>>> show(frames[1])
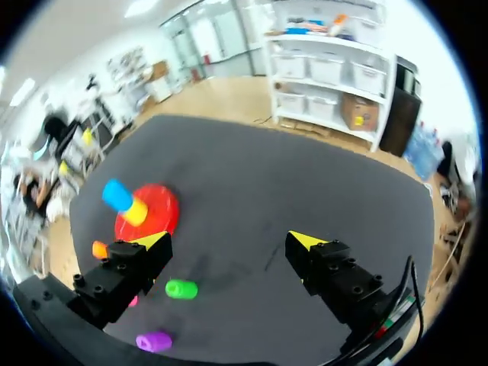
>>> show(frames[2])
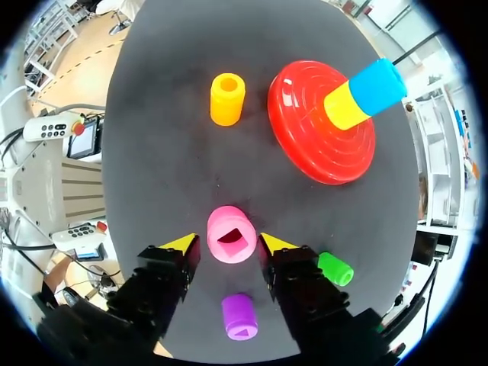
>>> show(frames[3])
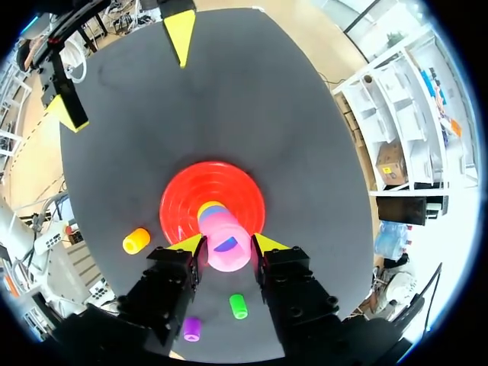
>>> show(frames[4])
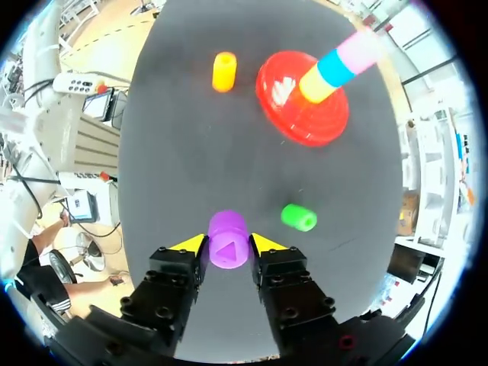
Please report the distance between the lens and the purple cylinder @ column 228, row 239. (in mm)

~94 millimetres

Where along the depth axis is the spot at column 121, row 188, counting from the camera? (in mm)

~199 millimetres

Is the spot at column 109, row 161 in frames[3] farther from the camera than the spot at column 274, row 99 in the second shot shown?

yep

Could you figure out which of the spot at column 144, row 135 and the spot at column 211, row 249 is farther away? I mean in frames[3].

the spot at column 144, row 135

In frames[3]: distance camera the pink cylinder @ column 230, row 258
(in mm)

~104 millimetres

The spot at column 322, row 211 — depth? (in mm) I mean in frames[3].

~304 millimetres

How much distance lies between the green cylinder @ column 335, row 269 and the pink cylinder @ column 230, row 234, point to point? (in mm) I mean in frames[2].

~132 millimetres

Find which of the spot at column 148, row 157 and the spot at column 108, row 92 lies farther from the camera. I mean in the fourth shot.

the spot at column 108, row 92

